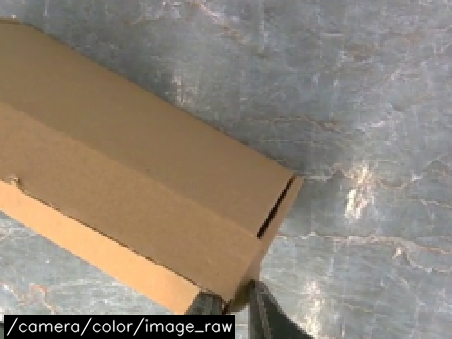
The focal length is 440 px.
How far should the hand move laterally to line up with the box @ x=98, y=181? left 4.7 centimetres
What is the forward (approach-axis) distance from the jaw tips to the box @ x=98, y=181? roughly 3.2 centimetres
